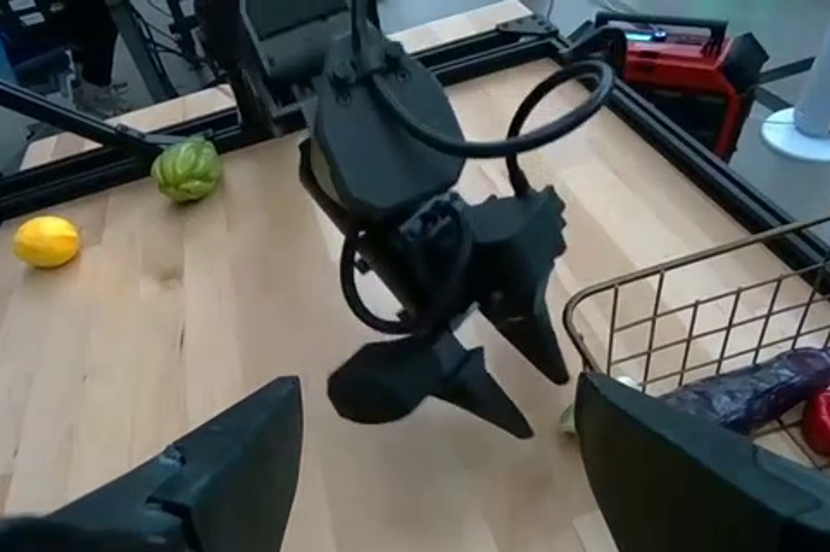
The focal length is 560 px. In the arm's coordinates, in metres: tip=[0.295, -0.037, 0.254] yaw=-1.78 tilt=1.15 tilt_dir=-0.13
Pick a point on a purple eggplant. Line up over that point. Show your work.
Purple eggplant: at (742, 397)
Spot straight below the gripper: below the picture
Gap right in the picture ≈ 0.170 m
Gap up in the picture ≈ 0.136 m
Picture right, in the arm's axes = (cos(yaw), sin(yaw)) = (cos(-1.78), sin(-1.78)) = (-0.208, -0.978)
Picture up, in the arm's axes = (-sin(yaw), cos(yaw)) = (0.978, -0.208)
Move = gap right * picture right + gap up * picture up = 0.170 * (-0.208, -0.978) + 0.136 * (0.978, -0.208) = (0.098, -0.195) m
Target = tip + move = (0.295, -0.037) + (0.098, -0.195) = (0.393, -0.232) m
Distance to move = sqrt(0.098^2 + (-0.195)^2) = 0.218 m
Lined up before moving (within 0.02 m)? 0.218 >= 0.02, so no
